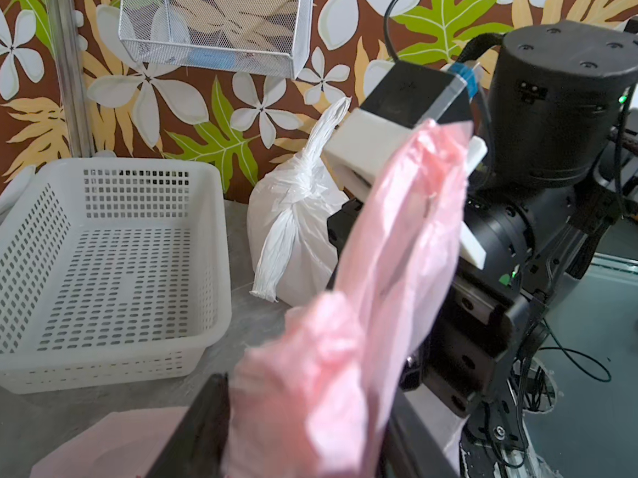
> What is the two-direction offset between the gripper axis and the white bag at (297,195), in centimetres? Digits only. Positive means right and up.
[0.1, -15.7]
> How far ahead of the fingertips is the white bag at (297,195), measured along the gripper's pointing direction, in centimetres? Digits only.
39.6
